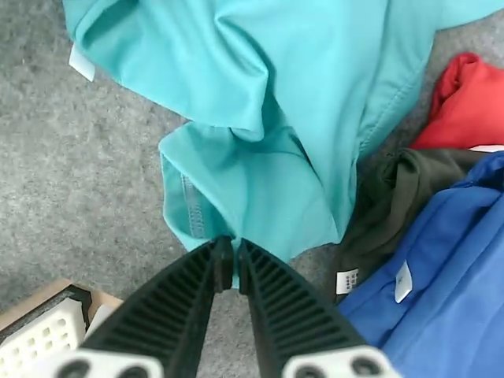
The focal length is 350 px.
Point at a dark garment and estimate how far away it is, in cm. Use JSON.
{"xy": [398, 189], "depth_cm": 17.5}
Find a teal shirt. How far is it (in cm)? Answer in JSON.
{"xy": [291, 88], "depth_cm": 17.3}
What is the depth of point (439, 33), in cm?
22.2
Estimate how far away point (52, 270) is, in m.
0.216
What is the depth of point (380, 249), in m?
0.194
